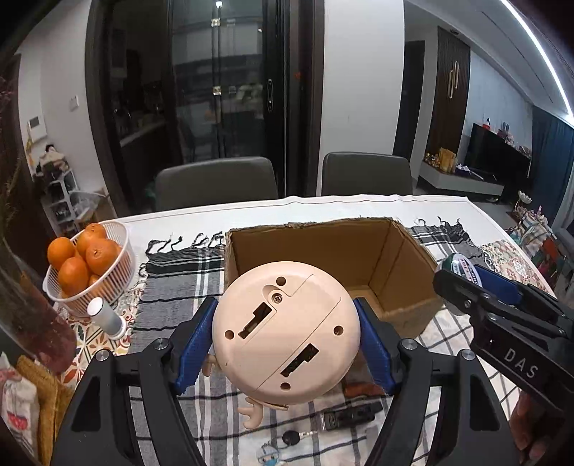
1. Tell me which of the spot at (337, 147) and the spot at (311, 386) is more distant from the lens.
the spot at (337, 147)
2. I want to know how far the spot at (349, 359) is from the camera.
8.6 cm
3. Let me know whether the spot at (214, 121) is farther from the camera than 80 cm.
yes
